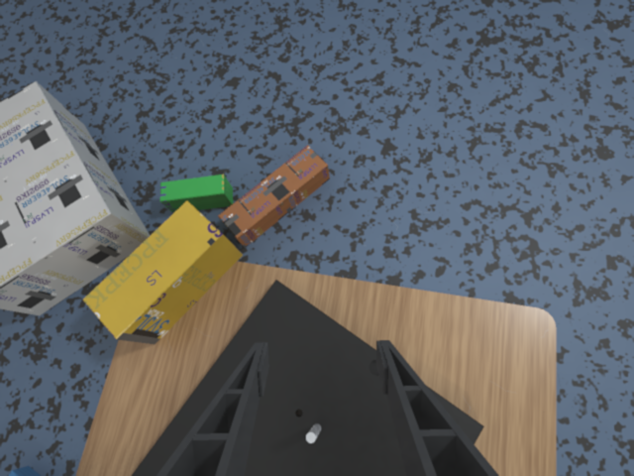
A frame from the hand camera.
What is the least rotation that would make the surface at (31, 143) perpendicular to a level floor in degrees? 90
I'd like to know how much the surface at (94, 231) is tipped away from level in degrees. 89
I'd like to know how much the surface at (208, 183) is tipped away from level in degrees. 0
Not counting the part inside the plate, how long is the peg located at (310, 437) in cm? 5
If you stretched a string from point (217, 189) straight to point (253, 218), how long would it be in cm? 5
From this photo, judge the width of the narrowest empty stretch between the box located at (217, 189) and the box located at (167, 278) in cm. 2
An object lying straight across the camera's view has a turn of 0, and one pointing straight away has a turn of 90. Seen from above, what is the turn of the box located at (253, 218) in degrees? 40
